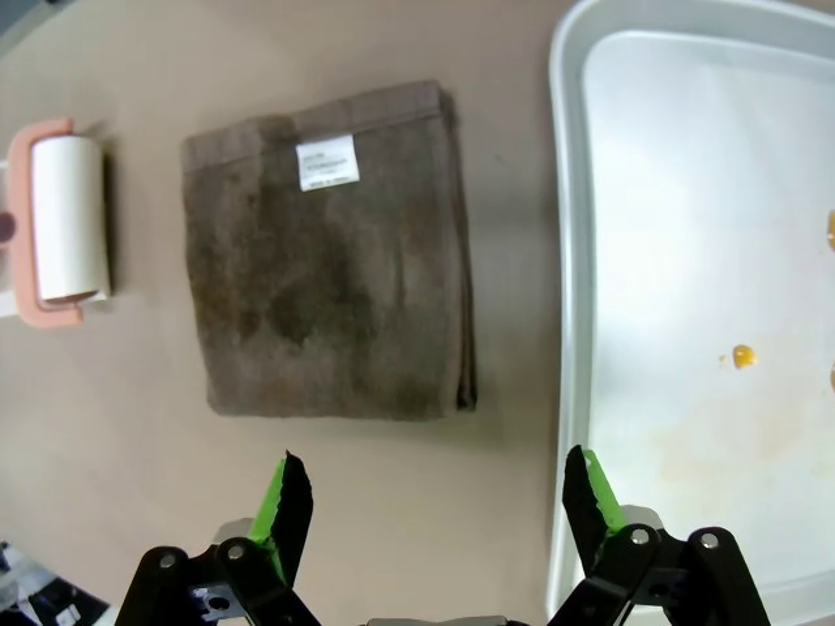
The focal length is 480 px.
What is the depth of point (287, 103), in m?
0.239
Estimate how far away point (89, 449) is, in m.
0.327
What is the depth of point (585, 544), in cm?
10.4
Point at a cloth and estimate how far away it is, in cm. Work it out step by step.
Location: (334, 254)
Opposite edges: (311, 108), (346, 416)
Apparent size = √((346 - 311)² + (416 - 108)²) = 310 px
Actual size ≈ 16.0 cm
Distance from the camera = focal length × actual size / apparent size = 480 × 16.0 / 310 = 24.8 cm
